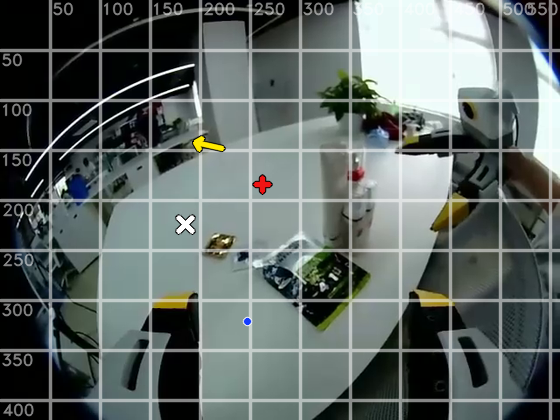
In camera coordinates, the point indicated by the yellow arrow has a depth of 268.2 centimetres.
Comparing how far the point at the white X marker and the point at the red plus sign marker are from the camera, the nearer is the point at the white X marker.
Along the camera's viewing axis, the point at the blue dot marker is 22.5 centimetres out.
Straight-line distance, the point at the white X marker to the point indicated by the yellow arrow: 300.2 centimetres.
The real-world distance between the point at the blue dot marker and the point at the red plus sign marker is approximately 39.9 centimetres.
